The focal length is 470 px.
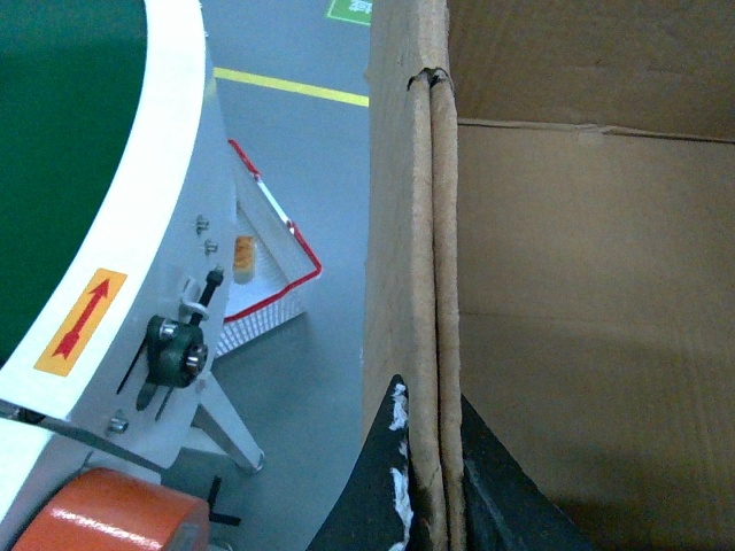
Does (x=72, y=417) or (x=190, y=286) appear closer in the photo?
(x=72, y=417)

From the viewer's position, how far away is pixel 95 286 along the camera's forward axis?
361 mm

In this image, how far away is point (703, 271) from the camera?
293mm

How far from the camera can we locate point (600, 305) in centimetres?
28.0

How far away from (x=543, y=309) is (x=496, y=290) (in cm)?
3.0

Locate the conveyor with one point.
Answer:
(70, 148)

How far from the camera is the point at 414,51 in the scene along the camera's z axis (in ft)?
0.32

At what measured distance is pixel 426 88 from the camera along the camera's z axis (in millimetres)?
88

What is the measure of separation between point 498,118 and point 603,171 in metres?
0.08

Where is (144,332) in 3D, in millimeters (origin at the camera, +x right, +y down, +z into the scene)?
(-198, 39, 393)

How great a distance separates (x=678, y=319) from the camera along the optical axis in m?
0.28

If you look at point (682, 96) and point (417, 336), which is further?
point (682, 96)

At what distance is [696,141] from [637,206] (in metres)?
0.07

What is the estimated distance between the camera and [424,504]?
0.07m

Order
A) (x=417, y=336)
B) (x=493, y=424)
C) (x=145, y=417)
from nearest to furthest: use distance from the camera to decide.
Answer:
(x=417, y=336) < (x=493, y=424) < (x=145, y=417)

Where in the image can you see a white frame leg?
(236,429)

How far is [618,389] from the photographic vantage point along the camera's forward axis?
26.0 cm

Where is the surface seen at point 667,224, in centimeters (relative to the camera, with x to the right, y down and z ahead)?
(19.2, -4.1, 30.7)

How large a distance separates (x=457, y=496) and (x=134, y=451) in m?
0.43
